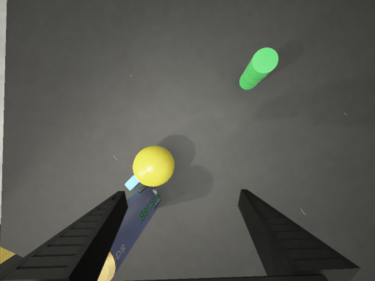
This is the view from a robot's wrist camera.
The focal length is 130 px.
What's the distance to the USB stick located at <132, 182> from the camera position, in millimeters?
260 millimeters
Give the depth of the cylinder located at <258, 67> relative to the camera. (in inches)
5.9 inches
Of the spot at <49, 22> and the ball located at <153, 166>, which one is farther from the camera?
The spot at <49, 22>
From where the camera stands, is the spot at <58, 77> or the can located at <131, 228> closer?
The can located at <131, 228>
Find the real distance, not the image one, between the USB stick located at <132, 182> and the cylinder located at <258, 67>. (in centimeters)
27.7 centimeters
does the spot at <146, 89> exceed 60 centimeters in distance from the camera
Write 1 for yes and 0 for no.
0
